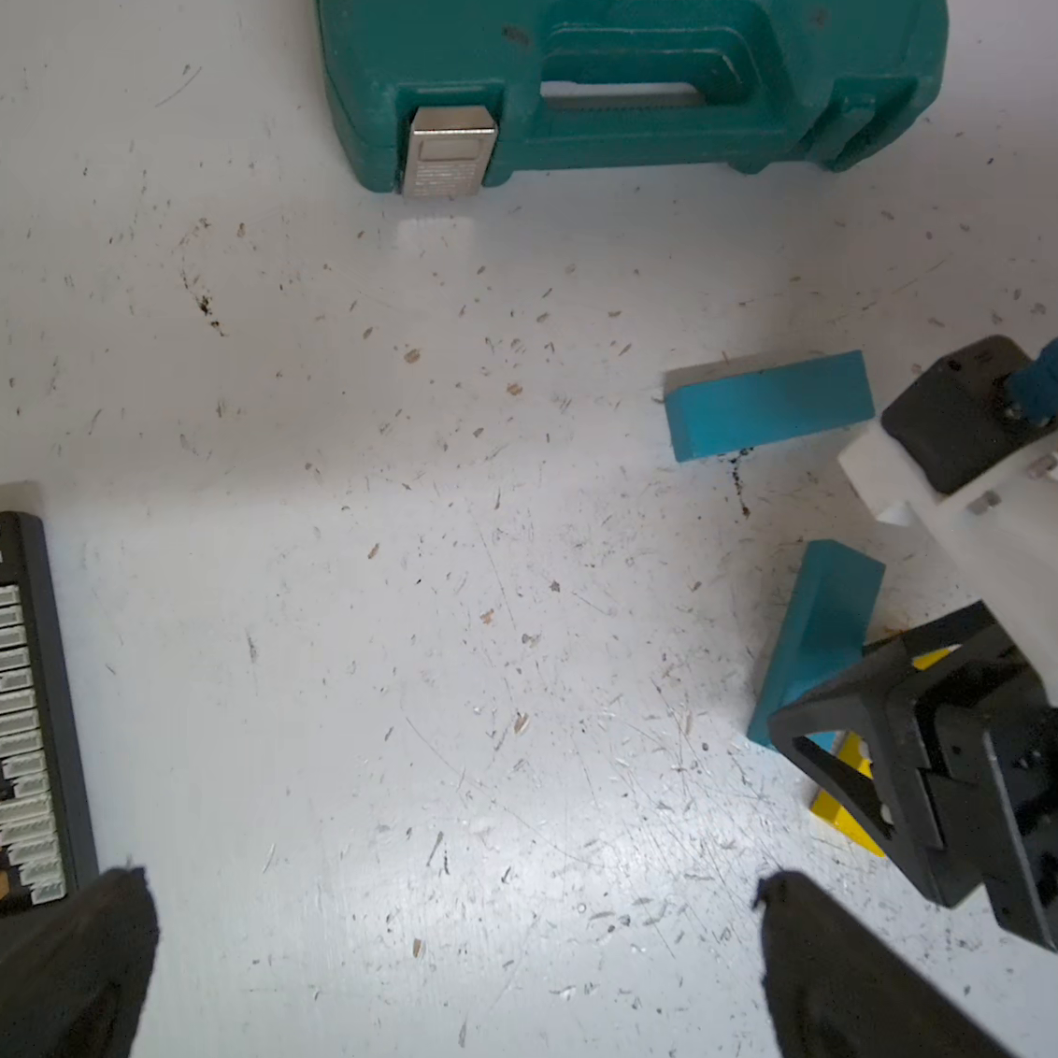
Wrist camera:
Operator: Tell me how long the blue block near <779, 404> is, end to end. Roughly is fine.
Robot: 4 inches.
